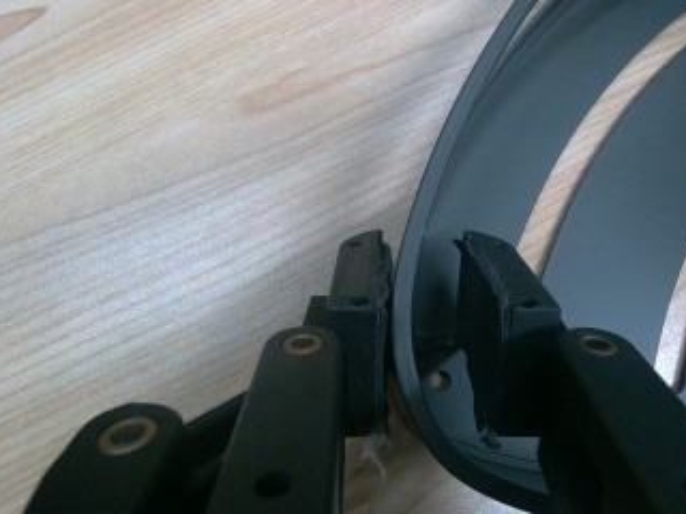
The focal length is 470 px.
Operator: Kindly provide the distance between the surface at (522,41) and the surface at (597,110). In millimeters, please.
Robot: 25 mm
Operator: Is the surface at (127,153) less than 70 mm out from the lens? True or false?
Robot: False
Operator: between the surface at (88,459) and the surface at (556,232) which is further from camera
Robot: The surface at (556,232)
Operator: Where along the depth axis is the surface at (597,110), counting from the camera? In millimeters, please.
Robot: 109 mm
Operator: how far away is the surface at (88,459) from the surface at (127,153)
In millimeters, please.
Robot: 88 mm
